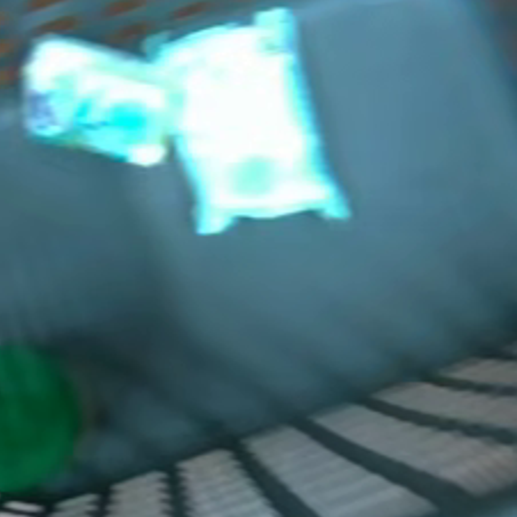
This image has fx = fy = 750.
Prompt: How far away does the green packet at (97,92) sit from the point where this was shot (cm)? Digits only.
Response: 37.9

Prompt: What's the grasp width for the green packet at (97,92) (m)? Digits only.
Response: 0.053

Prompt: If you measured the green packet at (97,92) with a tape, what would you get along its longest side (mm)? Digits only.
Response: 78

